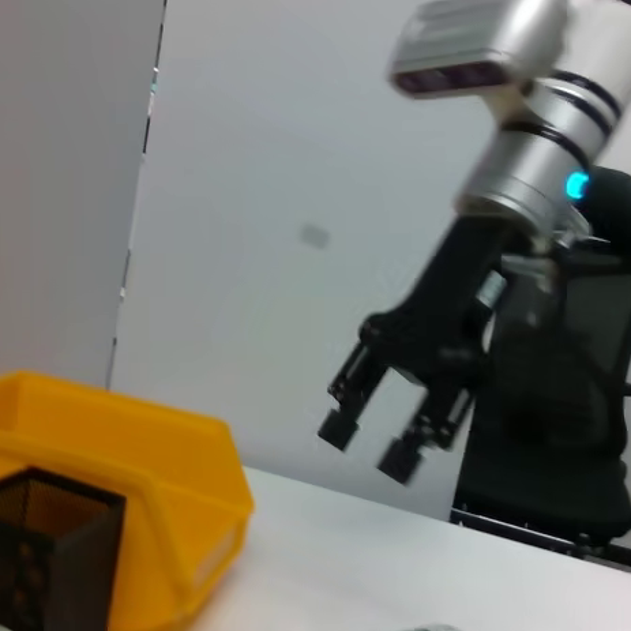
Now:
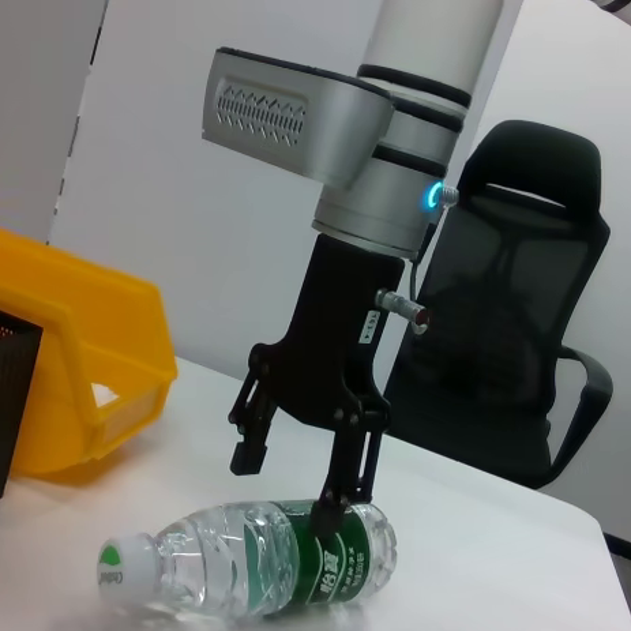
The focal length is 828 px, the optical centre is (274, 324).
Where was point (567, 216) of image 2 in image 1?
[614, 250]
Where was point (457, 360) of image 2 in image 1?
[520, 408]
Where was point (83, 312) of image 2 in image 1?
[157, 454]
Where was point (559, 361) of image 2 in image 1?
[626, 400]
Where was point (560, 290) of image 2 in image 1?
[617, 327]
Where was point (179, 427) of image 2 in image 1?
[260, 552]
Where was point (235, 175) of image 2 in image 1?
[284, 283]
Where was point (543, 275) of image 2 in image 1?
[597, 314]
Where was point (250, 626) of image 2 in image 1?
out of view
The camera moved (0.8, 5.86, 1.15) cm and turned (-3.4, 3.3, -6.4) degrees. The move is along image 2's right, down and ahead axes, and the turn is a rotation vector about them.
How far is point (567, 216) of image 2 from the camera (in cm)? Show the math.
Same point in image 1: (614, 250)
Lens distortion: small
Corrected for the turn = (614, 250) rotated by (3.4, -3.3, 6.4) degrees = (570, 238)
Shift in y = 238 - 216 = 22 px
Pixels from centre = 238 - 324 = -86 px
Depth = (focal length × move down - pixels from centre × move ahead) / shift = (828 × 5.86 - (-86) × 1.15) / 22 = (4852.08 - (-98.9)) / 22 = 4950.98 / 22 = 225.0 cm
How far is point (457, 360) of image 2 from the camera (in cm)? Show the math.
Same point in image 1: (520, 408)
Lens distortion: small
Corrected for the turn = (520, 408) rotated by (3.4, -3.3, 6.4) degrees = (460, 381)
Shift in y = 381 - 360 = 21 px
Pixels from centre = 381 - 324 = 57 px
Depth = (focal length × move down - pixels from centre × move ahead) / shift = (828 × 5.86 - 57 × 1.15) / 21 = (4852.08 - 65.55) / 21 = 4786.53 / 21 = 227.9 cm
